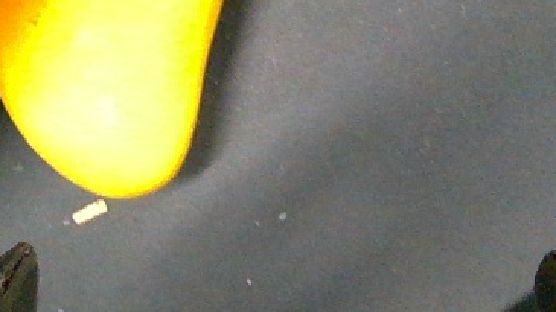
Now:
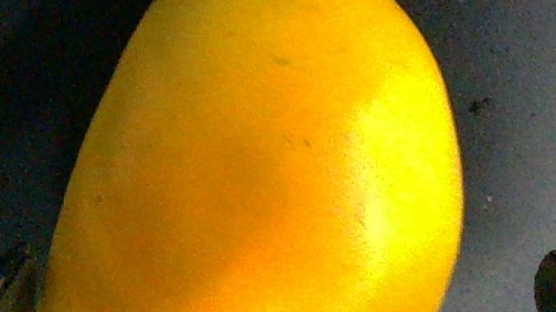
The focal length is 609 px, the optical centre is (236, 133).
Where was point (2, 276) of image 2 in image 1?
on the gripper
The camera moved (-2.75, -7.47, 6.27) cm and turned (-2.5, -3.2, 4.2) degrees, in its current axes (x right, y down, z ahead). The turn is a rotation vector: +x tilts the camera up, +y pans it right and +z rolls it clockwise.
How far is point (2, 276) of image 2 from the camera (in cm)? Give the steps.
Same point in image 1: it moves with the camera, so can't triangulate
Depth by eye ≈ 8.8 cm
